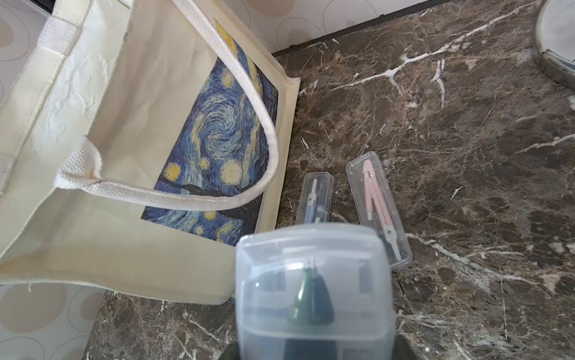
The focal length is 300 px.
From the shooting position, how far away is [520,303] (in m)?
0.24

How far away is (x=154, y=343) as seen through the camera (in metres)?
0.53

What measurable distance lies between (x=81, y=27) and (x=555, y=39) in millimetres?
537

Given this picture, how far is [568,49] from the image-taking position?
0.27 meters

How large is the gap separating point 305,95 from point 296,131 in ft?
0.21

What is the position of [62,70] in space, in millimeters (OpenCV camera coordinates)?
(-267, -122, 386)

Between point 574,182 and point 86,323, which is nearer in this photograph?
point 574,182

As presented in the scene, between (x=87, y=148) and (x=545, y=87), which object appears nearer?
(x=87, y=148)

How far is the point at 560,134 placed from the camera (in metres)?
0.27

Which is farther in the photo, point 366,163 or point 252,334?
point 366,163

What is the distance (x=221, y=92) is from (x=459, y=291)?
0.31 meters

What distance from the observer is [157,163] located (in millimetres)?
296

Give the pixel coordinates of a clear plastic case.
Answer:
[311, 272]

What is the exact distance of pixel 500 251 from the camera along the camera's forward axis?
26.4cm

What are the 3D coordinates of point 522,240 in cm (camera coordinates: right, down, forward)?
(22.2, 5.3, 25.6)

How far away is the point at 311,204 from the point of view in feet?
1.34

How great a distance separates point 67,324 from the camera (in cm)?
67.1

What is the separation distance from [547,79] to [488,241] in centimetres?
17.4
